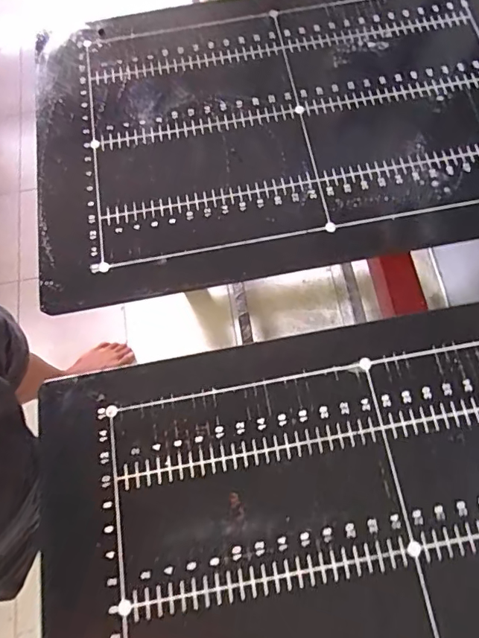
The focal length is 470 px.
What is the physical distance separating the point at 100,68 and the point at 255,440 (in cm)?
49.8

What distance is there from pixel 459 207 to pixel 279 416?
302 mm

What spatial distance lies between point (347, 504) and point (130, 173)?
0.414 meters

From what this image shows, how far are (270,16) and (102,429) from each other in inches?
21.93

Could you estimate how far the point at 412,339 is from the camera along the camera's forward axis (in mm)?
473

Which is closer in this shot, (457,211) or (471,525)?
(471,525)

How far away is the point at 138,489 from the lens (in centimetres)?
46.0

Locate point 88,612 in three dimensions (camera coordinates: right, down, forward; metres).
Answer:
(-0.149, 0.286, 0.518)

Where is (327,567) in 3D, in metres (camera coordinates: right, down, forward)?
(0.076, 0.209, 0.436)

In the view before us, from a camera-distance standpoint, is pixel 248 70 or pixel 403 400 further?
pixel 248 70

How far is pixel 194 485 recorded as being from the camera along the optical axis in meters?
0.458

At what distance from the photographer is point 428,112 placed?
540 millimetres

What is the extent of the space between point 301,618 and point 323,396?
17.9 centimetres

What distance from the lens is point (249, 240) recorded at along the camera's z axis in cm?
51.0

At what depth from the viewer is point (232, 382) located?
477 mm

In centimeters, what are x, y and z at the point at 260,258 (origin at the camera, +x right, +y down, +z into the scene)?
(2.3, -6.6, 50.7)

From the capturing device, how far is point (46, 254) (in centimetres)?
52.1

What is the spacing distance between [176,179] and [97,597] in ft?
1.454

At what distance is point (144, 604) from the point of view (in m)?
0.438

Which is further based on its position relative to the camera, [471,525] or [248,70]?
[248,70]

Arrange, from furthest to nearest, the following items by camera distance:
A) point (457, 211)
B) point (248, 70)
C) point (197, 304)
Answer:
point (197, 304)
point (248, 70)
point (457, 211)

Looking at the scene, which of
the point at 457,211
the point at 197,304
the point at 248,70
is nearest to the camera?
the point at 457,211

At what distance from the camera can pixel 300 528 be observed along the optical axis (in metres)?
0.444
